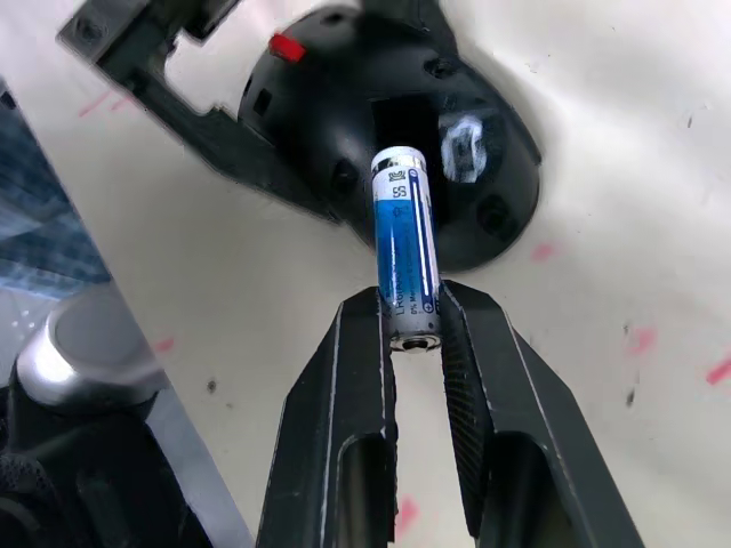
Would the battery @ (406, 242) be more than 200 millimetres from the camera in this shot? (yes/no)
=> No
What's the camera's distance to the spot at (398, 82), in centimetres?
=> 13 centimetres
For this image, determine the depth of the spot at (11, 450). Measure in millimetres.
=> 254 millimetres
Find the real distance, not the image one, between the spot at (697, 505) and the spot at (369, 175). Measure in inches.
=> 5 inches
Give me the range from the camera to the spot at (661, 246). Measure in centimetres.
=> 13 centimetres
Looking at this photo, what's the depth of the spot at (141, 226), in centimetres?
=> 18 centimetres
